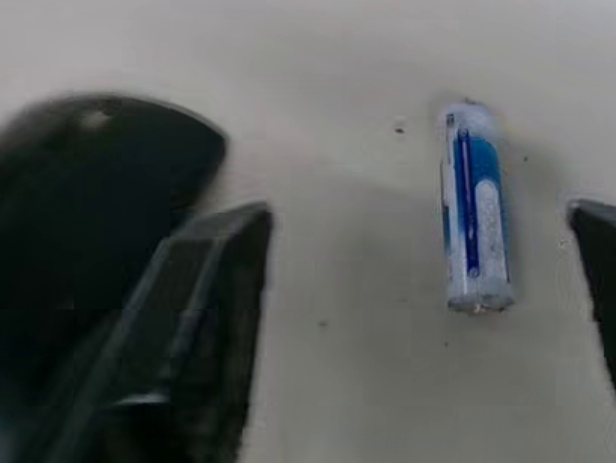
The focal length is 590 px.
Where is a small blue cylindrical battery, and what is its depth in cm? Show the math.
Pixel: (473, 204)
Edges: (442, 208), (505, 203)
Span in the image = sqrt((505 - 442)**2 + (208 - 203)**2) = 63 px
Actual span ~ 1.3 cm
Distance = focal length * actual span / span in the image = 590 * 1.3 / 63 = 12.2 cm
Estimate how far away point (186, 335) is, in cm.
6.1
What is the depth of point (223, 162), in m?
0.139
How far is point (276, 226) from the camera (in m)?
0.130
